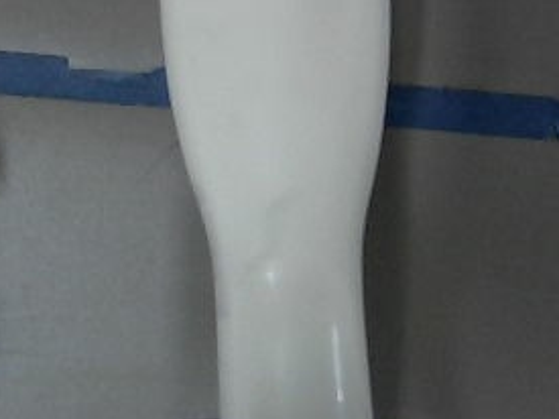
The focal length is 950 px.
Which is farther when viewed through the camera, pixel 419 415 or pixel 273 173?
pixel 419 415

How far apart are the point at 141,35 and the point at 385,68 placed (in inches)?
2.61

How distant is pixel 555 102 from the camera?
0.727ft

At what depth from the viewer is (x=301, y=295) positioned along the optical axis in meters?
0.158

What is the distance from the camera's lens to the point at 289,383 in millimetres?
155

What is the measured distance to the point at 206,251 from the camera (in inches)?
8.67

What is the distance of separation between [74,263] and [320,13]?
92 millimetres

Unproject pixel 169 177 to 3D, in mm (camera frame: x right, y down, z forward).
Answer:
(-25, -7, 217)

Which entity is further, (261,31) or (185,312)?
(185,312)

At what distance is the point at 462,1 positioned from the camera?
8.57 inches

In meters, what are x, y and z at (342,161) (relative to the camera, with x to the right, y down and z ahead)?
(0.011, -0.008, 0.162)

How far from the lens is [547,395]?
0.229 metres

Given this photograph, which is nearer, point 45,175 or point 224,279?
point 224,279

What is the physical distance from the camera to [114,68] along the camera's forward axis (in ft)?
0.694

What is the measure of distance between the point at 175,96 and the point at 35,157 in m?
0.060

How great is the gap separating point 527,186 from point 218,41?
9.5 centimetres

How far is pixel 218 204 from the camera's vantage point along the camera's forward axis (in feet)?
0.534

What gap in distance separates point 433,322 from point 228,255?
0.080 meters

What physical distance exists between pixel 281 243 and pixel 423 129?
2.90 inches

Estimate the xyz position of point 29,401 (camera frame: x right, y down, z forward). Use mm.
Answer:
(-58, 45, 222)

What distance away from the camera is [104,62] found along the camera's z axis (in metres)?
0.211
